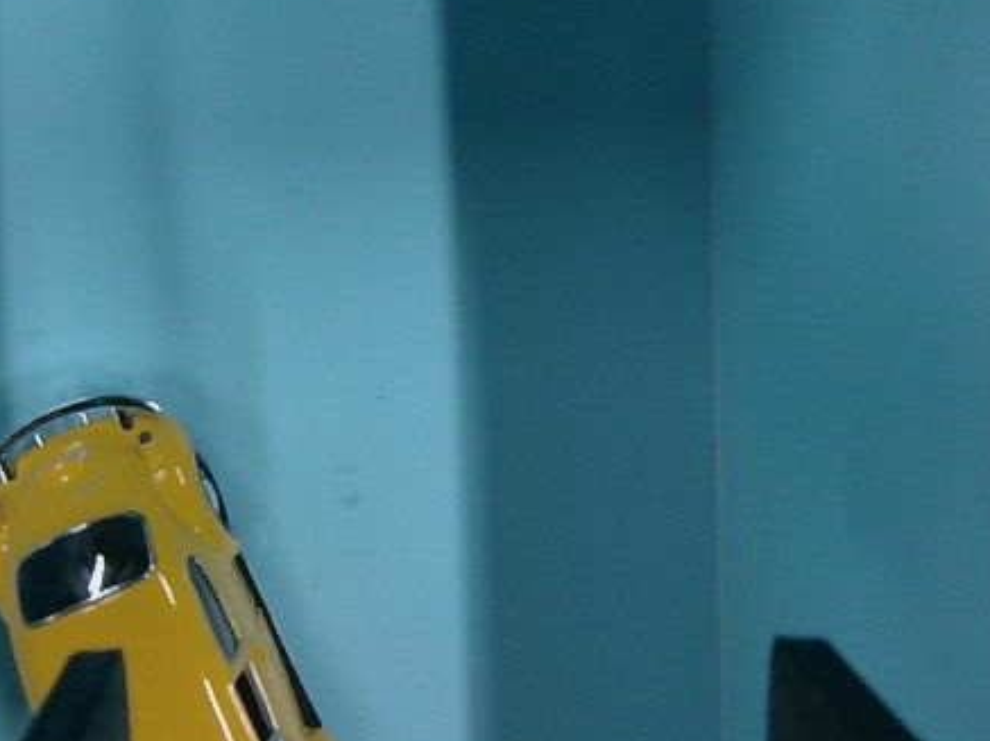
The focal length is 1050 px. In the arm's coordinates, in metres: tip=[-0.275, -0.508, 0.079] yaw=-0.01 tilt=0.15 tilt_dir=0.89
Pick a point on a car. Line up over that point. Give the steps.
Car: pixel (109, 549)
Where the gripper would land: (387, 553)
Error right in the image ~ -0.056 m
Error up in the image ~ 0.011 m
Image right, in the arm's axes = (cos(yaw), sin(yaw)) = (cos(-0.01), sin(-0.01)) = (1.000, -0.010)
Image up, in the arm's axes = (-sin(yaw), cos(yaw)) = (0.010, 1.000)
Move = error right * image right + error up * image up = -0.056 * (1.000, -0.010) + 0.011 * (0.010, 1.000) = (-0.056, 0.012) m
Target = tip + move = (-0.275, -0.508) + (-0.056, 0.012) = (-0.331, -0.496) m
Distance to move = sqrt((-0.056)**2 + 0.012**2) = 0.057 m
Lined up before the move (within 0.02 m)? 0.057 >= 0.02, so no
